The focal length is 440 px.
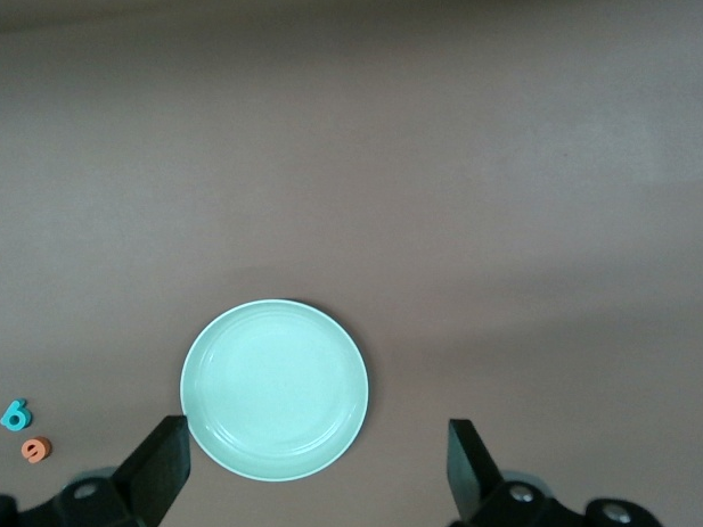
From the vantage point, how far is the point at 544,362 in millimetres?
495

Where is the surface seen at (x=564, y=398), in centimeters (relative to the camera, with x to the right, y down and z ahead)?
(24.3, 15.5, 49.8)

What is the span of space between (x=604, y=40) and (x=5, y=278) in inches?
27.60

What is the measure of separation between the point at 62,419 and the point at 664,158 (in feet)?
2.399

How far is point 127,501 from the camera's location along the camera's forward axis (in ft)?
0.362

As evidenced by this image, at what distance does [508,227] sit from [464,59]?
186mm

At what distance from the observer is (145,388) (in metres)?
0.488

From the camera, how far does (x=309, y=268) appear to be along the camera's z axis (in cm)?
48.3

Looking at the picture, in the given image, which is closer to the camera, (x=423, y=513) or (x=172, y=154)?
(x=172, y=154)

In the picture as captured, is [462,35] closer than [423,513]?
Yes

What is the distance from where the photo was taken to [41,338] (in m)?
0.483

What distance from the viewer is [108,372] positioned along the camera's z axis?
19.16 inches

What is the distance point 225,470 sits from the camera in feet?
1.629

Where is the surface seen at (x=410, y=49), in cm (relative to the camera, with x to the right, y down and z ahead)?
(6.3, -22.8, 47.0)

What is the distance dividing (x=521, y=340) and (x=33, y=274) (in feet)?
1.785

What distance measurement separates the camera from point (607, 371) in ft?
1.629

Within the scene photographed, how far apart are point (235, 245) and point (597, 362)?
0.427 m

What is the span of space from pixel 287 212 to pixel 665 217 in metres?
0.419

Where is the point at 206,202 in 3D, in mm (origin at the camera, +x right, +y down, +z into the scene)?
(-156, -66, 477)

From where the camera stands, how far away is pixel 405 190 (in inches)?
18.88
